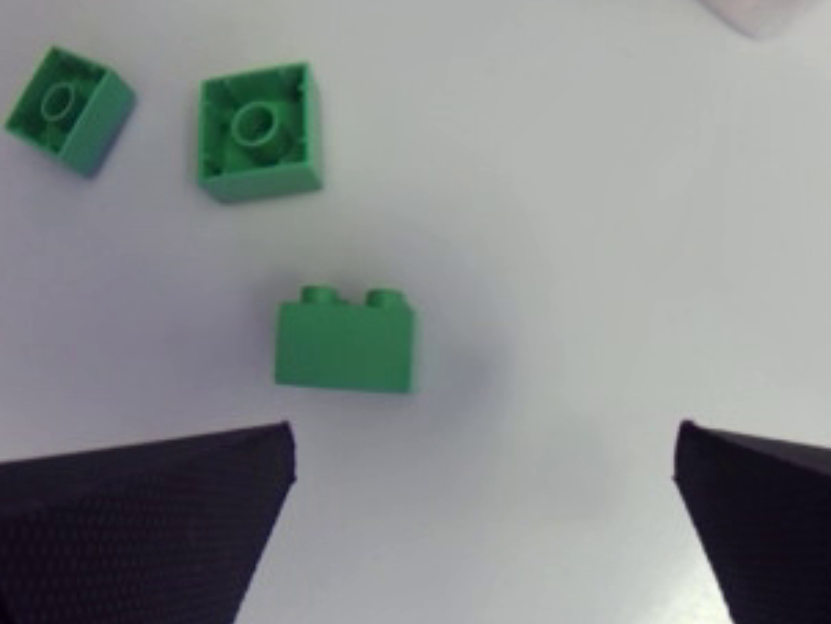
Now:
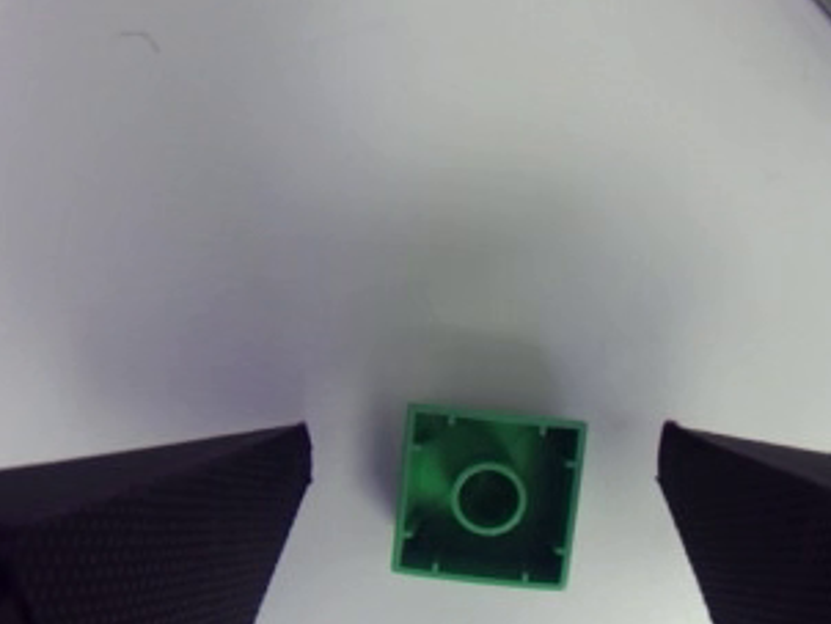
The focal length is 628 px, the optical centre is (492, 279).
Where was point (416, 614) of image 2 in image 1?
[237, 263]
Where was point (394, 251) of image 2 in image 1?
[201, 40]
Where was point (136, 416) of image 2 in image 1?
[45, 194]
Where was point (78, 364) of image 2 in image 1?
[6, 179]
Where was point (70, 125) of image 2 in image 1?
out of view
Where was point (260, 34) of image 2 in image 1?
out of view
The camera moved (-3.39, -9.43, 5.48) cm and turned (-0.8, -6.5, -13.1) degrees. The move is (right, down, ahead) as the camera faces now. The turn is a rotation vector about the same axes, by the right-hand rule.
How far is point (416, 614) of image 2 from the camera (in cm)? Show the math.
Same point in image 1: (237, 263)
Lens distortion: too large to triangulate
Estimated depth ≈ 12.2 cm
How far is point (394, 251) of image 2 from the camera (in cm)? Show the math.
Same point in image 1: (201, 40)
Lens distortion: too large to triangulate
Estimated depth ≈ 13.5 cm
